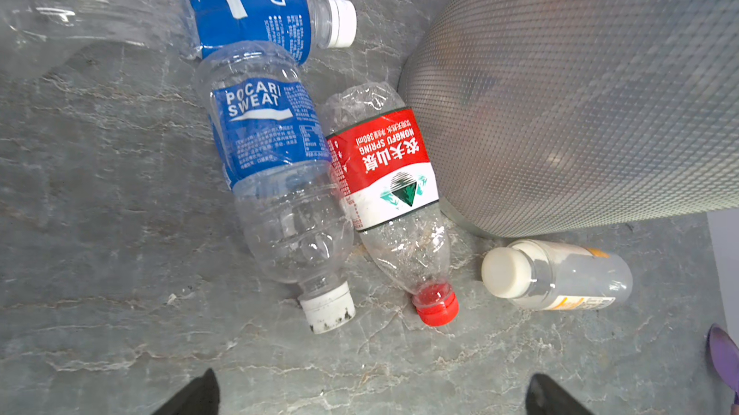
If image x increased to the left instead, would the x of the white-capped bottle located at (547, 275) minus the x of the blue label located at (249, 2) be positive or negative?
Negative.
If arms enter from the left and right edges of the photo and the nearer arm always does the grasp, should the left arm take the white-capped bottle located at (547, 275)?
No.
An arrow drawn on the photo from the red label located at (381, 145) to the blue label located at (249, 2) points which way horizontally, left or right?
Left.
